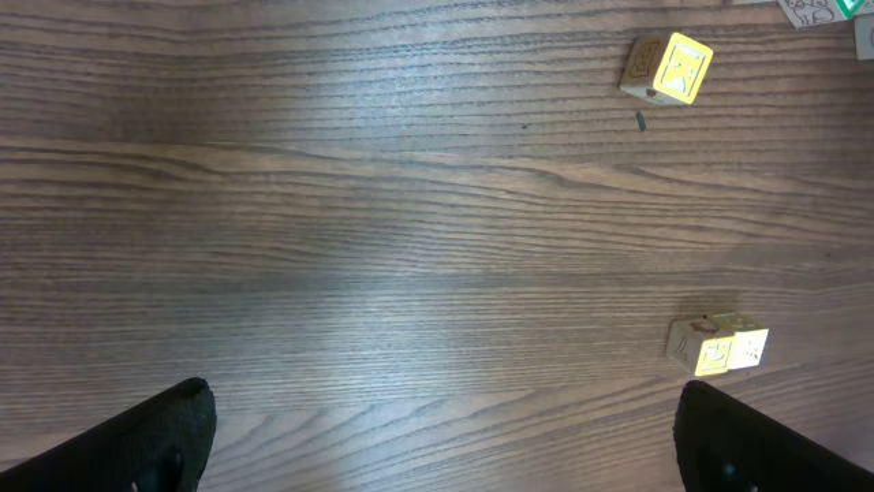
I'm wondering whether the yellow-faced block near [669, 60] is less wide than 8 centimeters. yes
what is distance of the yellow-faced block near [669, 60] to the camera Roughly 23.4 centimeters.
